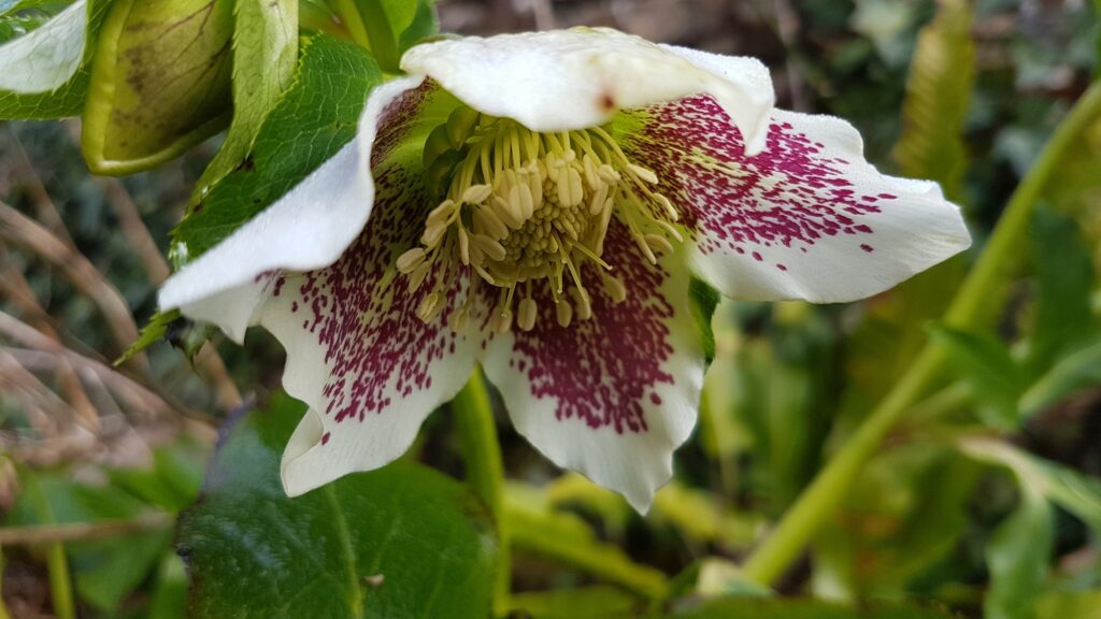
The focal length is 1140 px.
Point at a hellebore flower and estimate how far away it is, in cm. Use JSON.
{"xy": [551, 249], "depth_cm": 10.2}
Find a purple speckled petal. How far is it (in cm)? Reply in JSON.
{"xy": [791, 205], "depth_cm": 9.6}
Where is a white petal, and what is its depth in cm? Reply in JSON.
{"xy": [587, 78], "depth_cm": 7.8}
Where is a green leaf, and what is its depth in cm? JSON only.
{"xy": [330, 537], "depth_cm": 9.9}
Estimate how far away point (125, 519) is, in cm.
13.8
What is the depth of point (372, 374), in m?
0.096
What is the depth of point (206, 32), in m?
0.086
